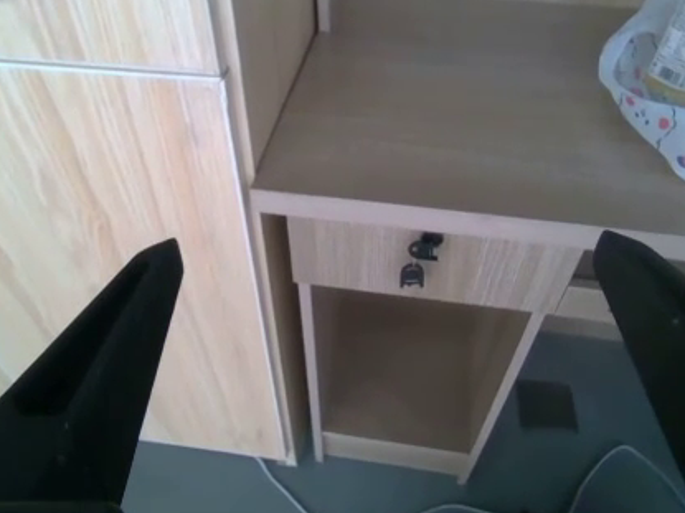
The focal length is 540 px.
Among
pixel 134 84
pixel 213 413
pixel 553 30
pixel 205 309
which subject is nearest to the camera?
pixel 134 84

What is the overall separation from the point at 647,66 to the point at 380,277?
347mm

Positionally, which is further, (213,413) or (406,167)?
(213,413)

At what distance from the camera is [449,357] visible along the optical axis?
39.28 inches

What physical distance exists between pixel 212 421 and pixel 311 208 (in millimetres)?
483

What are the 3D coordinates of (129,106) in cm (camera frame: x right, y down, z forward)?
(-17.2, -12.1, 43.7)

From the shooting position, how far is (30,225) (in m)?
0.550

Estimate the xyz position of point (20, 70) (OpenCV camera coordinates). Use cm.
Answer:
(-25.3, -14.6, 42.3)

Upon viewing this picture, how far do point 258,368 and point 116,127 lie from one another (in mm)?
364

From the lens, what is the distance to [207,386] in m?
0.750

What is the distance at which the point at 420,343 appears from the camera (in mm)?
1013

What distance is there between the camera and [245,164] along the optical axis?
486 mm

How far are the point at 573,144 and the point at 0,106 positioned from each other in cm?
52.4

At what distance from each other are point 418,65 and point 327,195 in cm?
24.7

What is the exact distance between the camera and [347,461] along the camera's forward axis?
3.194 feet

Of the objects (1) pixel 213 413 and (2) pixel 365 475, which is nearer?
(1) pixel 213 413

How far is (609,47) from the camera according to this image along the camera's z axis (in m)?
0.573

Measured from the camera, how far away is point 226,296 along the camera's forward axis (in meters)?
0.598

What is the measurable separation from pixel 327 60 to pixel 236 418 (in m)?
0.524

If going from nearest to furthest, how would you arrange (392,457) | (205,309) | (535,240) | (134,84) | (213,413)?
(134,84) → (535,240) → (205,309) → (213,413) → (392,457)

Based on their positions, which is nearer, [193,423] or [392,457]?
[193,423]

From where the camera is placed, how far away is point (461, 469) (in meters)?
0.931

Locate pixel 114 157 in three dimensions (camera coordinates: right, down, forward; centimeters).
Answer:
(-20.1, -8.6, 47.5)
